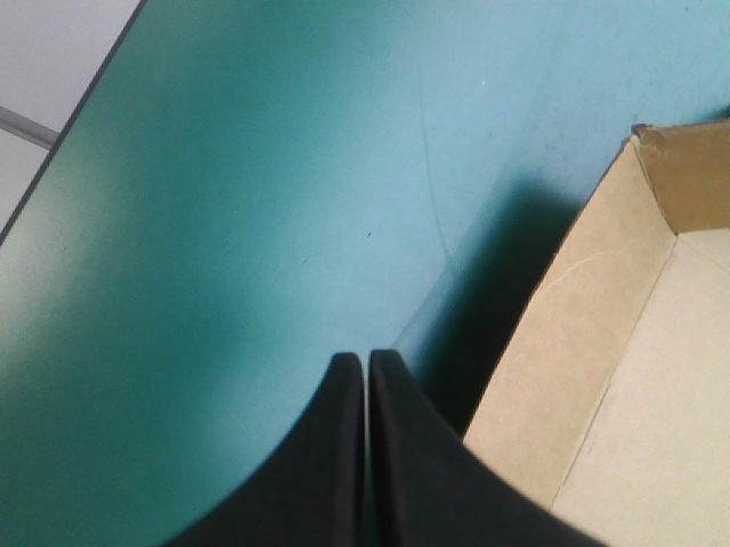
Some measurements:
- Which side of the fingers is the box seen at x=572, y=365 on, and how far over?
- With respect to the gripper tips, the lateral displacement of the box seen at x=572, y=365 is 112 mm to the right.
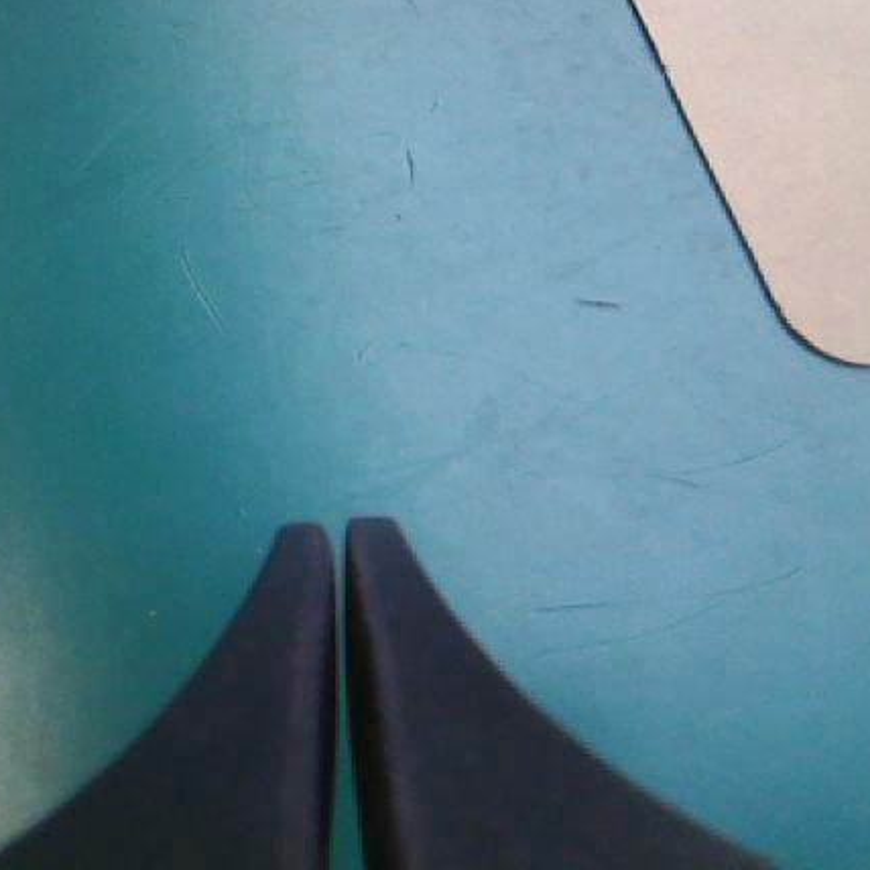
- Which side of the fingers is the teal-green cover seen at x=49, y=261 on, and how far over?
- With respect to the gripper tips, the lateral displacement of the teal-green cover seen at x=49, y=261 is 60 mm to the left.
